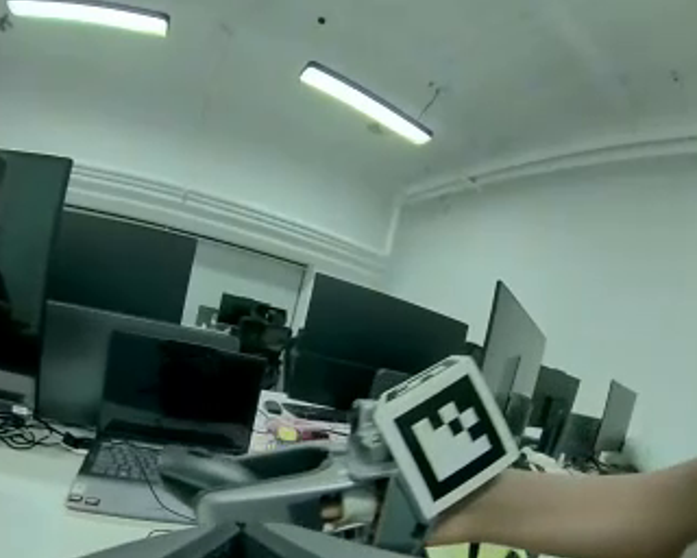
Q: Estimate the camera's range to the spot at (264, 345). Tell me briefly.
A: Measured from the camera, the spot at (264, 345) is 292.7 centimetres away.
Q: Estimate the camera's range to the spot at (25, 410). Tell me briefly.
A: Measured from the camera, the spot at (25, 410) is 27.4 centimetres away.
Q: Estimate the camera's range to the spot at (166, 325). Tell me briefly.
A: Measured from the camera, the spot at (166, 325) is 54.9 centimetres away.
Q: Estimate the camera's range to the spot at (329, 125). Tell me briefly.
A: Measured from the camera, the spot at (329, 125) is 362.6 centimetres away.
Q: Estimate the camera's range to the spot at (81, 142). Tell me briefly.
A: Measured from the camera, the spot at (81, 142) is 251.8 centimetres away.
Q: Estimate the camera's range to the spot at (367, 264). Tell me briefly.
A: Measured from the camera, the spot at (367, 264) is 417.2 centimetres away.
